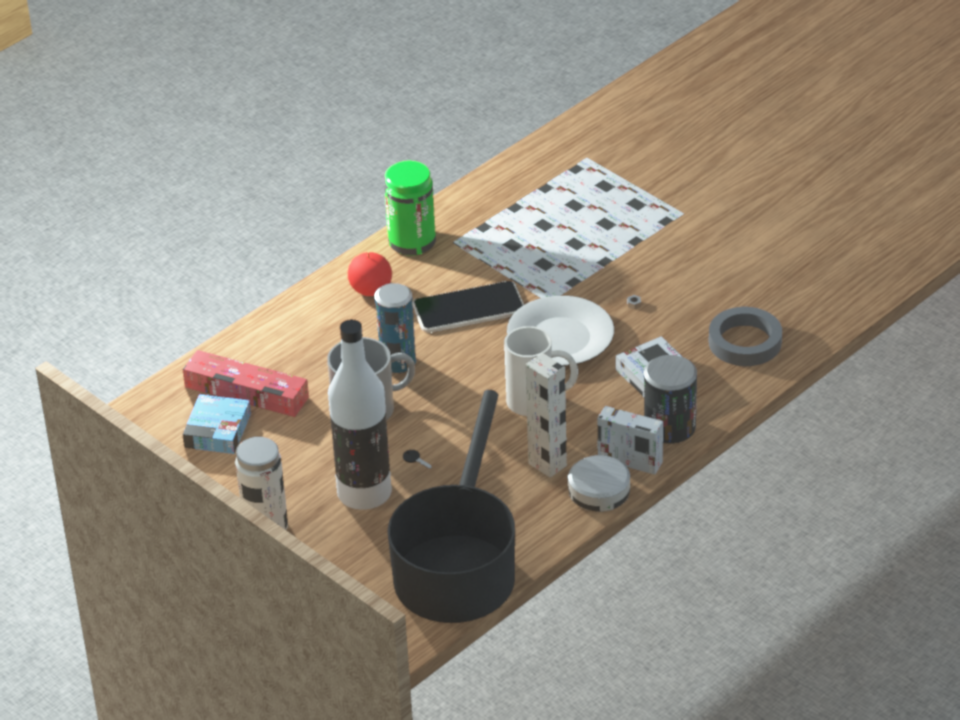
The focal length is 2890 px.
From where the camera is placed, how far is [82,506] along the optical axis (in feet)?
13.73

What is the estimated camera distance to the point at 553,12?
19.771 feet

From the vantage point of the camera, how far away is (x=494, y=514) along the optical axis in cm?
390.6

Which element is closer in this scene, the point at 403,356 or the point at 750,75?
the point at 403,356

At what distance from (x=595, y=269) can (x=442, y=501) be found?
61.8 cm

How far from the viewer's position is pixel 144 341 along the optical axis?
17.293ft

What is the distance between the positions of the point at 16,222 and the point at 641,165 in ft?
4.91

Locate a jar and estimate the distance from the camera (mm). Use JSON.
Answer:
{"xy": [410, 208], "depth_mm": 4365}

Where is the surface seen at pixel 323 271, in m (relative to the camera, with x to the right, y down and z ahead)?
(-0.239, -0.135, 4.411)

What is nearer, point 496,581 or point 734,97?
point 496,581

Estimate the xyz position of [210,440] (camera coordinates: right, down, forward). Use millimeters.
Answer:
(-382, 114, 4099)

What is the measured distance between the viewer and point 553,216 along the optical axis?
4.49 metres

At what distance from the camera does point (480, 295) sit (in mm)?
4342

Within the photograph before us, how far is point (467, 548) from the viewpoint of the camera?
394.3 centimetres

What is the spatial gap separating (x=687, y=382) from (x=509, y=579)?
1.311 ft

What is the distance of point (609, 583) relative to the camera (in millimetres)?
4766

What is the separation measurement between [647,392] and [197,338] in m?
1.44

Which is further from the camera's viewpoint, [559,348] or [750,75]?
[750,75]
